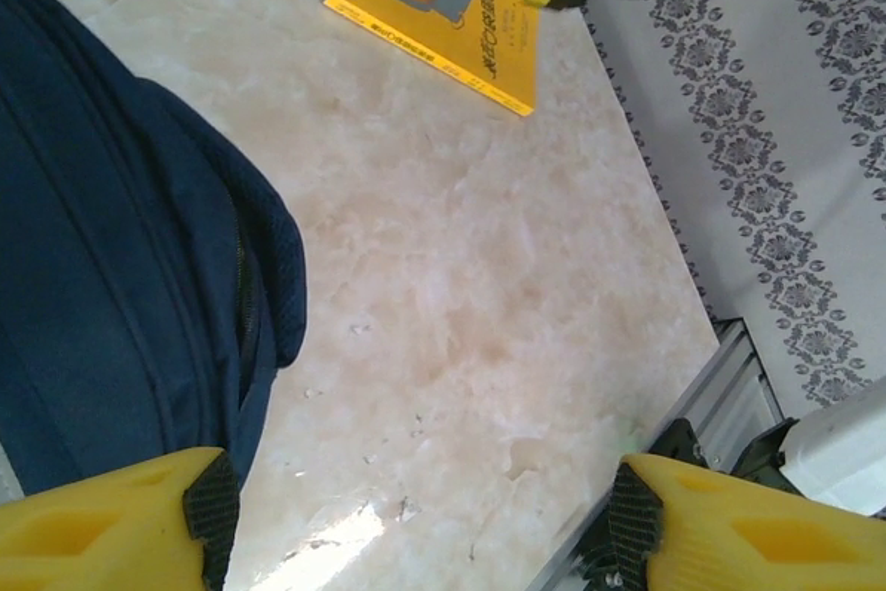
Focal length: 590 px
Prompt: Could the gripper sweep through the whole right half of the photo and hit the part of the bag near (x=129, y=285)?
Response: no

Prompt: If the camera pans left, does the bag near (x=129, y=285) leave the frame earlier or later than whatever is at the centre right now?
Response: later

